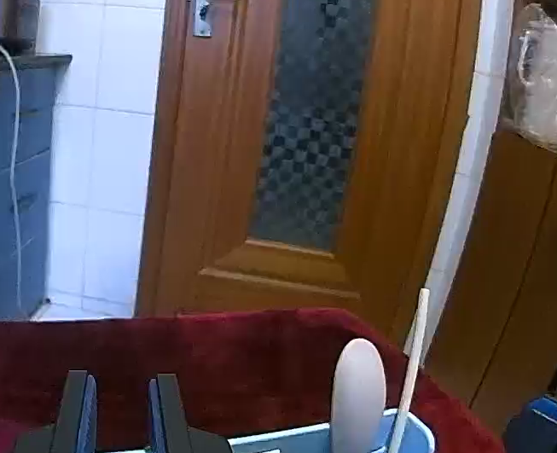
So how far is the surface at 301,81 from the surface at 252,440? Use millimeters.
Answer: about 1297 millimeters
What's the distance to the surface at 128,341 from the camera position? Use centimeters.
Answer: about 41.9 centimeters
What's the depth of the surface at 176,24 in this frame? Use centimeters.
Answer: about 131.4 centimeters
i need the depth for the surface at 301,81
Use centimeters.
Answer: about 139.2 centimeters
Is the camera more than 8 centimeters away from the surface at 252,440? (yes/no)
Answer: yes
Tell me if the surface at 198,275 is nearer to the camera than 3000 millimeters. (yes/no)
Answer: yes
